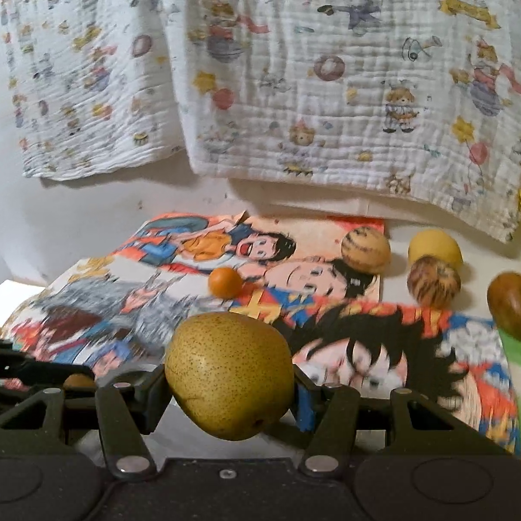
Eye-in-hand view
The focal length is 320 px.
Would it be a mistake to describe the brown fruit at (504, 289) as being to the left of the orange at (225, 283) in this photo?

yes

If you walked around to the far side and faced the camera, would the orange at (225, 283) be on your left or right relative to the brown fruit at (504, 289)?

right

